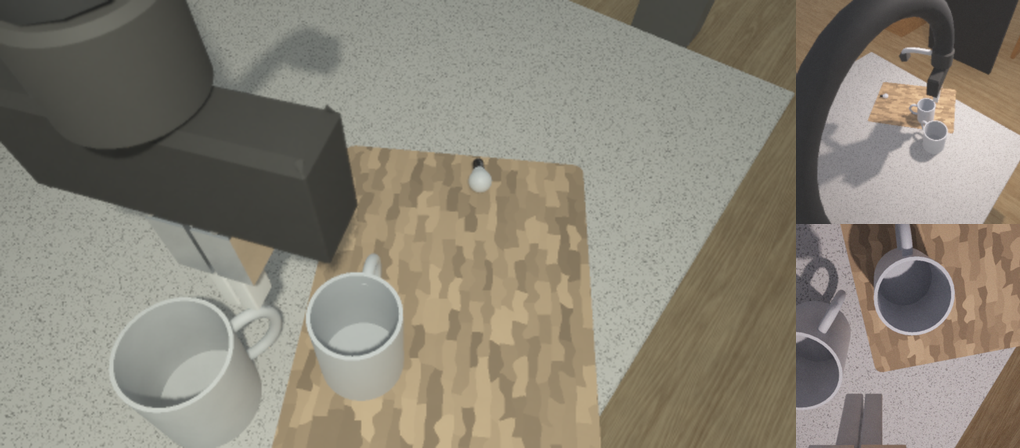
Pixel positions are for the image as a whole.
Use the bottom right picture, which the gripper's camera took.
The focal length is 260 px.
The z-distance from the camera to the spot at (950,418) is 16 inches.
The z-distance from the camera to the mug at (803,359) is 13 inches.
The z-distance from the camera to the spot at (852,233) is 11 inches.
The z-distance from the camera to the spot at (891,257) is 10 inches.
